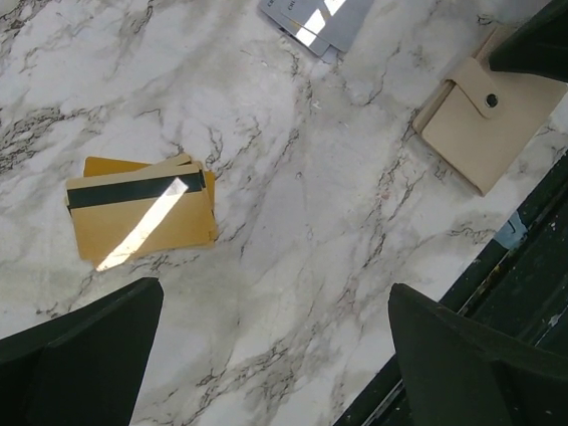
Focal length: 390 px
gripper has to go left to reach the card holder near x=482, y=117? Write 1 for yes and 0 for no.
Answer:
0
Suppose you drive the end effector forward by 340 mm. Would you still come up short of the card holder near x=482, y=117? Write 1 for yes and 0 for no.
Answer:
0
